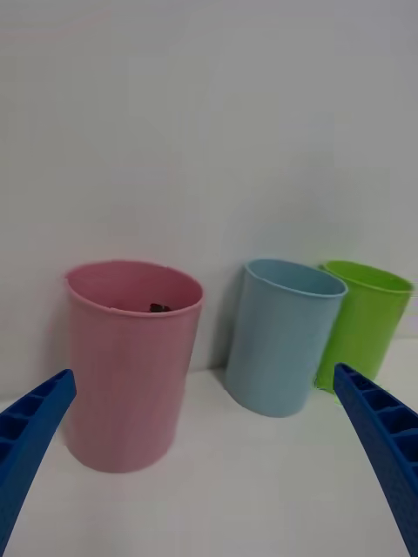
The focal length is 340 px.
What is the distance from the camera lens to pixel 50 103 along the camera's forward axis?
0.393 m

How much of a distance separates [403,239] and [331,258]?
0.662 feet

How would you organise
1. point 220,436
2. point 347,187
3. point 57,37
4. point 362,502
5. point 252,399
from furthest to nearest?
point 347,187
point 252,399
point 220,436
point 362,502
point 57,37

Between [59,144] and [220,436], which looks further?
[220,436]

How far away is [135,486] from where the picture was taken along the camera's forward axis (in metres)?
0.401

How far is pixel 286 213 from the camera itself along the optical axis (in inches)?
23.33

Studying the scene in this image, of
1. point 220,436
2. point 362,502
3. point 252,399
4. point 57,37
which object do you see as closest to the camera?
point 57,37

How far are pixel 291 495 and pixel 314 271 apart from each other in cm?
34.7

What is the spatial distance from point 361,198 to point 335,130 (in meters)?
0.149

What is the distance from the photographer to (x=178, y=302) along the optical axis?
0.471 m

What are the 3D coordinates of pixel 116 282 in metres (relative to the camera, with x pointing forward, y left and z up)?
(0.476, 0.127, -0.003)

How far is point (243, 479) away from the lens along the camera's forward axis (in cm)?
43.2

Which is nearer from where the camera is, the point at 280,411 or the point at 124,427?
the point at 124,427

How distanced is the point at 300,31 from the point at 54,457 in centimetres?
66.7

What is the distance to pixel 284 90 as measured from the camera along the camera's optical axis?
1.674 feet

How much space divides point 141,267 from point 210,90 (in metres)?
0.262

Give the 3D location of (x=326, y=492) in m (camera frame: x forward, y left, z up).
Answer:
(0.432, -0.151, -0.270)

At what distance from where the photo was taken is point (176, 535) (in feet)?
1.166

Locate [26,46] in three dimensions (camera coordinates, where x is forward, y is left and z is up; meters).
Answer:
(0.366, 0.196, 0.253)

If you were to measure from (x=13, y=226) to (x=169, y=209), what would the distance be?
0.672ft

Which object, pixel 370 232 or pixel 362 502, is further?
pixel 370 232

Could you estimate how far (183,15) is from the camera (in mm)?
419

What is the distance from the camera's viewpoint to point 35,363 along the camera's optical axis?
499 mm
